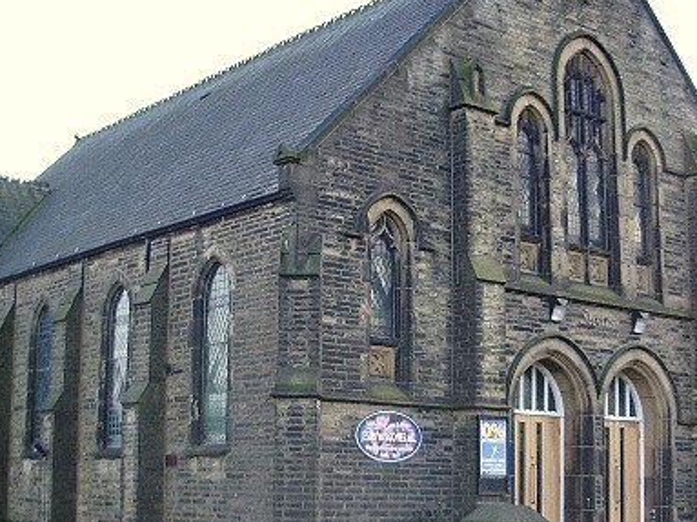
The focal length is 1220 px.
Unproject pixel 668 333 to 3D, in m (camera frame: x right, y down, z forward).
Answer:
(6.17, 1.41, 23.78)

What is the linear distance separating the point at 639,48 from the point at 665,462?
8.21 metres

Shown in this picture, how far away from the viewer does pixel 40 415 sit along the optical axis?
25604mm

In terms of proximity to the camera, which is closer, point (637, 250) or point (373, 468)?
point (373, 468)

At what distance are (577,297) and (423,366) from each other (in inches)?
146

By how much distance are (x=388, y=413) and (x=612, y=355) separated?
17.4 feet

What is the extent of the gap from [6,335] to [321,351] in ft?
38.0

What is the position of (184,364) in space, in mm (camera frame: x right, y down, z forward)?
(-2811, 1780, 20840)

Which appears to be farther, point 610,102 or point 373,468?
point 610,102

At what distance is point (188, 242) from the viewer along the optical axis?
69.8ft

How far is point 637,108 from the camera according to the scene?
960 inches

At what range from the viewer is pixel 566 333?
21.7 m

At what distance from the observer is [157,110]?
3404 cm

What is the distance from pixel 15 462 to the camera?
26547 millimetres

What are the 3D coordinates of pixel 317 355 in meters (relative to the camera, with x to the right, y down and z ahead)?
(-0.47, 1.44, 18.48)

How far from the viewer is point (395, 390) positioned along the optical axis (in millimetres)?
19536

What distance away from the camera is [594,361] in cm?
2208

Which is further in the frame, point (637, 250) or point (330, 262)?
point (637, 250)

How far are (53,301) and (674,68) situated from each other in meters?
13.9

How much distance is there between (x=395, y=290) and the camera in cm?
1998

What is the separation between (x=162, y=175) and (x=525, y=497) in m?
10.2
